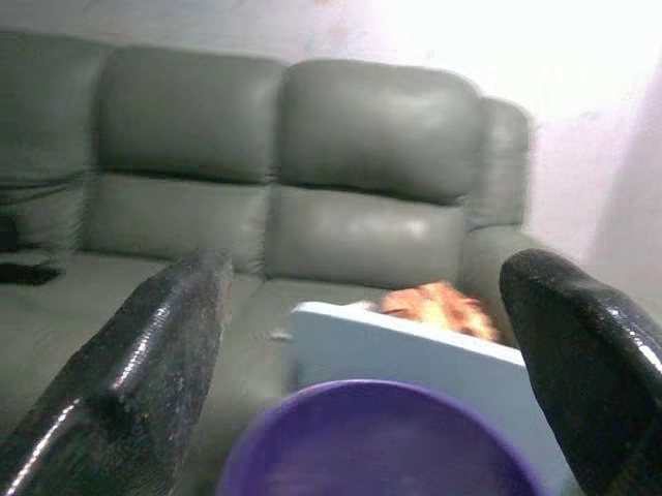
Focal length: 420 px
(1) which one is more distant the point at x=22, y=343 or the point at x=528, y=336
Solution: The point at x=22, y=343.
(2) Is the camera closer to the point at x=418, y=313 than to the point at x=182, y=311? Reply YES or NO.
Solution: NO.
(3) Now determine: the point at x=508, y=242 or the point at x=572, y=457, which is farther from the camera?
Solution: The point at x=508, y=242.
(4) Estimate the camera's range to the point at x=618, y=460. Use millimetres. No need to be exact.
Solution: Roughly 64 mm.
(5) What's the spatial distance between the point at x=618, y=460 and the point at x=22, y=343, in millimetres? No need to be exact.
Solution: Roughly 932 mm.
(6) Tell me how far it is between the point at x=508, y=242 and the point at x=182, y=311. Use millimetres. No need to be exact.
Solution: Roughly 1001 mm.
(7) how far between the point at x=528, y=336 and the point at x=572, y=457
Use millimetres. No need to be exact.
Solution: Roughly 23 mm.
